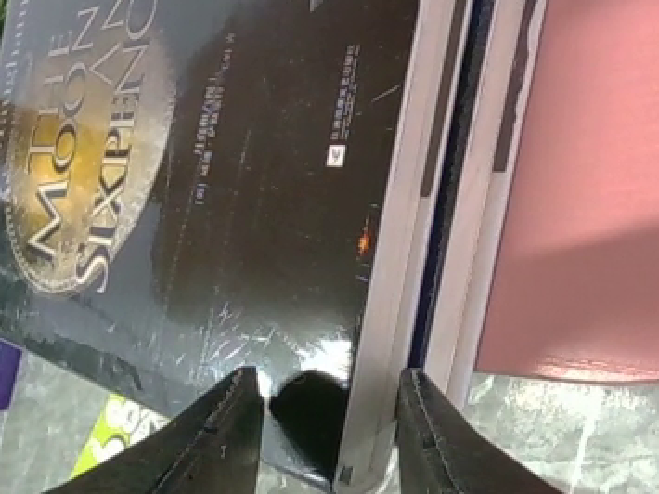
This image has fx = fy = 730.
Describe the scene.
A dark, glossy book lies at an angle on a mottled grey surface, with black gripper fingers at the bottom of the view. Pale strips with dark bands run alongside it, and a flat pinkish-red item is on the right. Small bits of purple and bright green show at the lower left.
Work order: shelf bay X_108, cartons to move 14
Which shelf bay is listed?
Shelf bay X_108
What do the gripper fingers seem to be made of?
Black plastic or rubber
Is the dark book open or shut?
The dark book is shut.
Range to the book @ column 208, row 116?
18.7 centimeters.
